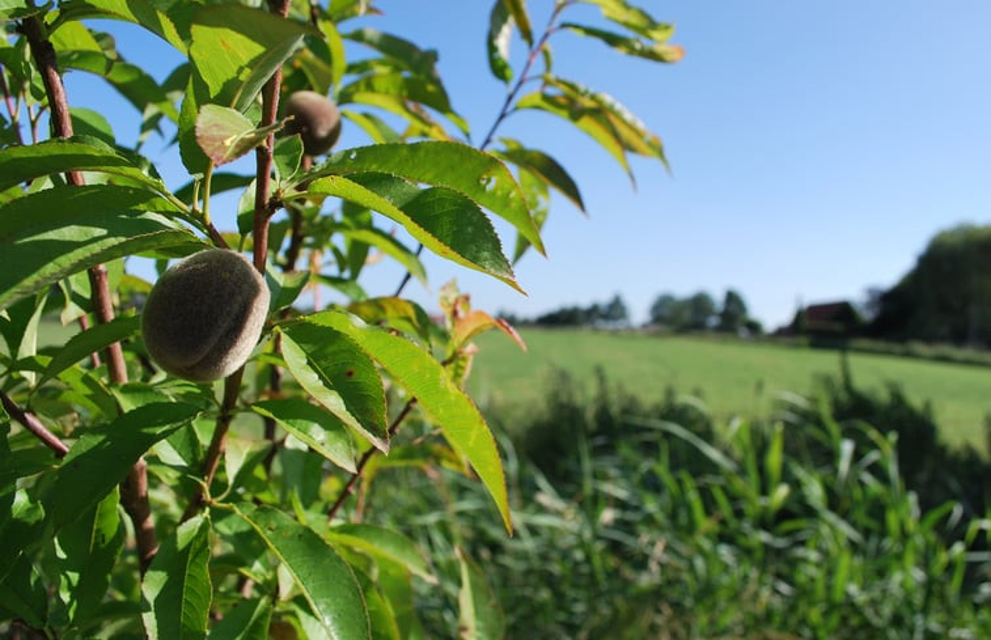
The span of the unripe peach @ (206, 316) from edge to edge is 4 centimeters.
